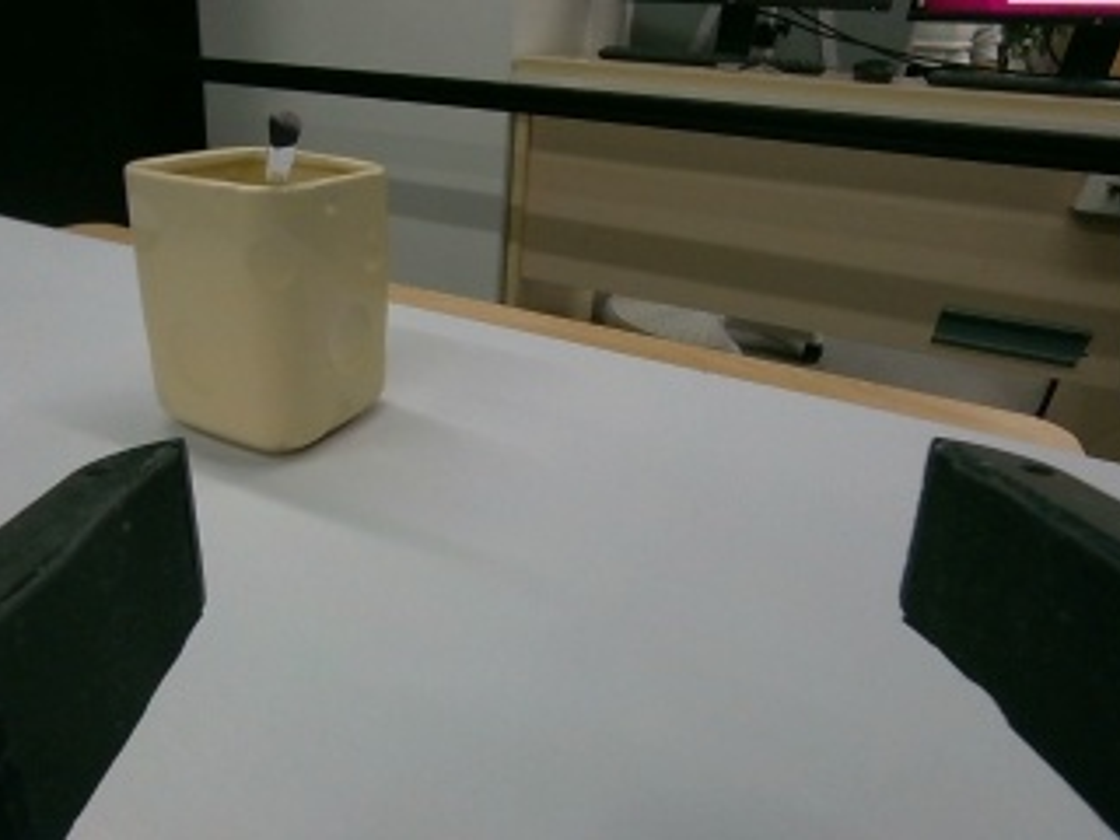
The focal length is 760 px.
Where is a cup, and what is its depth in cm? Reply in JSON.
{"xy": [260, 253], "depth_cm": 26.9}
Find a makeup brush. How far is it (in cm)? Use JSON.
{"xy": [281, 120], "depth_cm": 24.7}
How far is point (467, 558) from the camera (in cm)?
26.1
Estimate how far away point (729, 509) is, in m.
0.299
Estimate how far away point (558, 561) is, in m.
0.263
